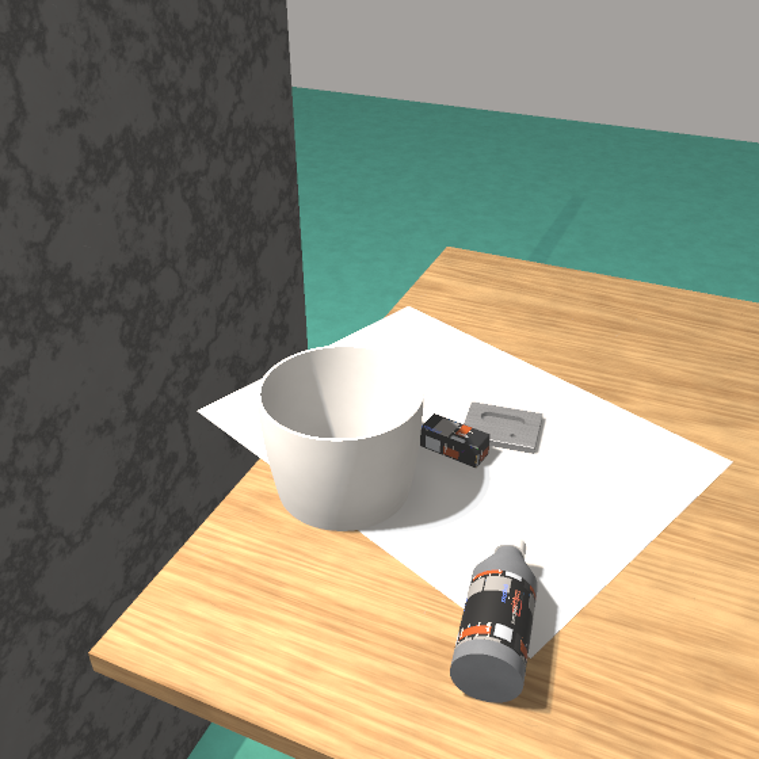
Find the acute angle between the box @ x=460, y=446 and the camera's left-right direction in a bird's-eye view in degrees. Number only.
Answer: 33
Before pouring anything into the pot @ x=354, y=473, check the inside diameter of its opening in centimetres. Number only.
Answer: 16.8
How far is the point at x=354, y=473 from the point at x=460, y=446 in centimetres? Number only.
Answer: 18.3
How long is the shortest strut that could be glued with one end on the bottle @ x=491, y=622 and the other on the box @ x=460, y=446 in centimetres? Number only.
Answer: 15.0
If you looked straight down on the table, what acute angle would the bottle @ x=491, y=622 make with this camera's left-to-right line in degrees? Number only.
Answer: 75
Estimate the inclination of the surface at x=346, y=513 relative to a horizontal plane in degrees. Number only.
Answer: 82
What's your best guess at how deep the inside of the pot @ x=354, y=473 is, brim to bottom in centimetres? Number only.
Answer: 12.3
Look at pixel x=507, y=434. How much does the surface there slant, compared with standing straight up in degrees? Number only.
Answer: 89
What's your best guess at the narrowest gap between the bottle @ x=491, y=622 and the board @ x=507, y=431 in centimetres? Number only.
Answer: 18.8
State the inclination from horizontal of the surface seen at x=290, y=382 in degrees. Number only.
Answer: 87
